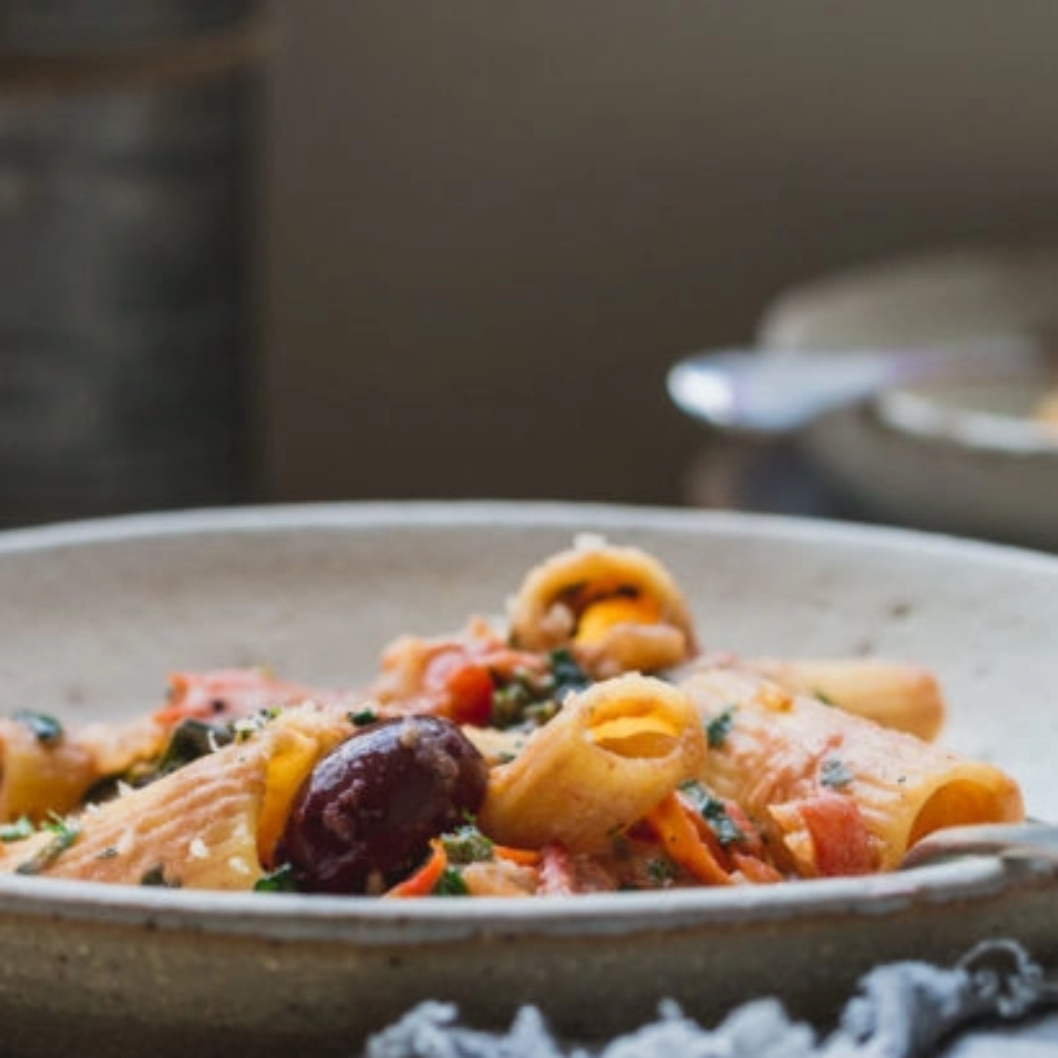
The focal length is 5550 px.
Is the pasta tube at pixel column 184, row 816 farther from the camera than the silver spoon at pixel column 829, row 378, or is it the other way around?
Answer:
The silver spoon
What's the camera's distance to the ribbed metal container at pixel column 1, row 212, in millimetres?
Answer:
Roughly 1115mm
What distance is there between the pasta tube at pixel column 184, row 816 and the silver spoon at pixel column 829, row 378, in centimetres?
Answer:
Roughly 31cm
